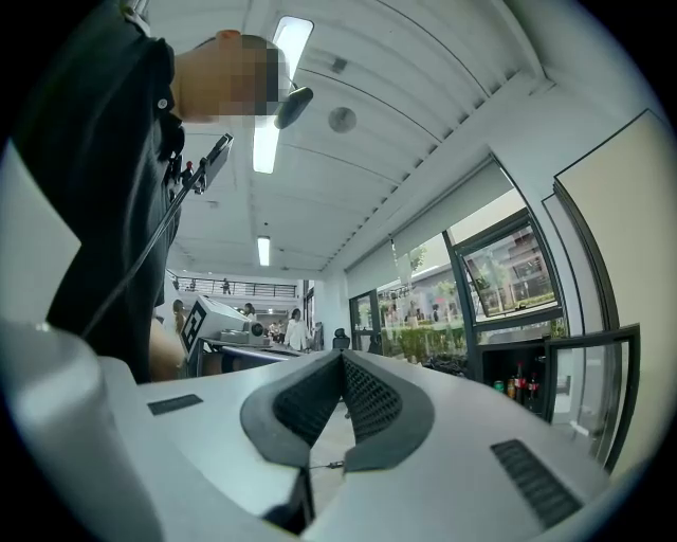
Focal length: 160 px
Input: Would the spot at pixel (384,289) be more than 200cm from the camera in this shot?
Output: yes
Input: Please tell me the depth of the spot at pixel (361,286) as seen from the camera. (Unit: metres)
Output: 3.181m
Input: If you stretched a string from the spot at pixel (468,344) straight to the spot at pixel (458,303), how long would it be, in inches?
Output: 17.7in
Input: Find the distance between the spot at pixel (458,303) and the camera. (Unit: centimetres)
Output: 149.9cm
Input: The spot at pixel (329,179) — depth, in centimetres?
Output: 177.0cm
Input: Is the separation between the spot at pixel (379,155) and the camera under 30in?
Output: no
